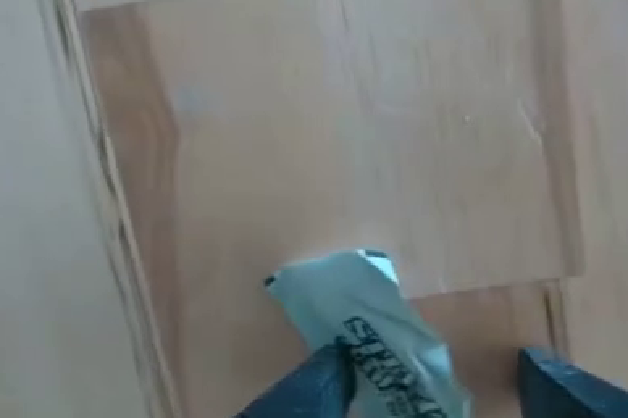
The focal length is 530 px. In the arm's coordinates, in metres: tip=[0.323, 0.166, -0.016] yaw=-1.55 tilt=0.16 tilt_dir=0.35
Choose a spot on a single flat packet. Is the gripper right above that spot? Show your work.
Single flat packet: at (389, 396)
Going straight down, the gripper lands at: (441, 365)
Error right in the image ≈ -0.010 m
Error up in the image ≈ -0.001 m
Image right, in the arm's axes = (cos(yaw), sin(yaw)) = (cos(-1.55), sin(-1.55)) = (0.021, -1.000)
Image up, in the arm's axes = (-sin(yaw), cos(yaw)) = (1.000, 0.021)
Move = error right × image right + error up × image up = -0.010 × (0.021, -1.000) + (-0.001) × (1.000, 0.021) = (-0.001, 0.010) m
Target = tip + move = (0.323, 0.166) + (-0.001, 0.010) = (0.322, 0.176) m
Length of the move = √((-0.001)² + 0.010²) = 0.010 m
Lined up (within 0.02 m)? 0.010 < 0.02, so yes
